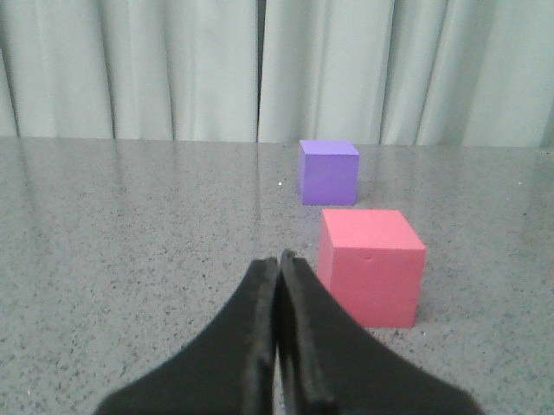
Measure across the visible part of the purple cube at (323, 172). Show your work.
True size ≈ 6.6 cm
Opposite edges: (299, 172), (358, 172)
Size in the image = 358 − 299 = 59 px
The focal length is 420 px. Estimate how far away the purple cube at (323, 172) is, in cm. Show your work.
Distance from the camera = focal length × true size / size in the image = 420 × 6.6 / 59 = 47.0 cm
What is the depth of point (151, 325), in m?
0.280
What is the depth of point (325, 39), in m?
0.676
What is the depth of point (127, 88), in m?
0.693
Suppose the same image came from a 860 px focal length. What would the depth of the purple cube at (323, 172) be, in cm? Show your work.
Distance from the camera = focal length × true size / size in the image = 860 × 6.6 / 59 = 96.2 cm
